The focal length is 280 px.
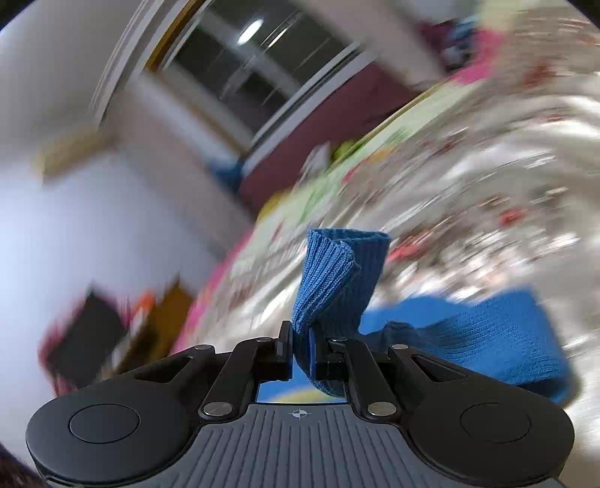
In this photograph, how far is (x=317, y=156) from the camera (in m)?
1.659

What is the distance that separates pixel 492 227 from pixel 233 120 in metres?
2.544

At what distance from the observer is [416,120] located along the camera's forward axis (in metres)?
0.699

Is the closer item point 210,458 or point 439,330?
point 210,458

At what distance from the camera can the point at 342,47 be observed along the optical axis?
5.465ft

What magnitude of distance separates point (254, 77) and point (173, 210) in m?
1.425

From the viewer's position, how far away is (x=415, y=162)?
537mm

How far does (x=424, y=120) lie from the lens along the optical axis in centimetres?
65.1

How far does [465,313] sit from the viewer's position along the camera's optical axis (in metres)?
0.211

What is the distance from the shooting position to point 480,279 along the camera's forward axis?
0.236 meters

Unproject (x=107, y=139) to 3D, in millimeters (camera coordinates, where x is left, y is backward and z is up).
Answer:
(1916, -2099, 1200)

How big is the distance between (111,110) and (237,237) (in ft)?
6.204

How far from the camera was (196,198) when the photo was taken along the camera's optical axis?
2300mm

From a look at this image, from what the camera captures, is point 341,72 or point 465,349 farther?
point 341,72

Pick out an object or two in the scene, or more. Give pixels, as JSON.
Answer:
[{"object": "window", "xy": [255, 64]}, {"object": "ribbed cuff", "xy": [345, 270]}]

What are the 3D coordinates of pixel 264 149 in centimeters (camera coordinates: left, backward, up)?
(30.6, -217.3, 91.4)

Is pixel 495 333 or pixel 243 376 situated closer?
pixel 243 376

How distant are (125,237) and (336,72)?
205.6 cm
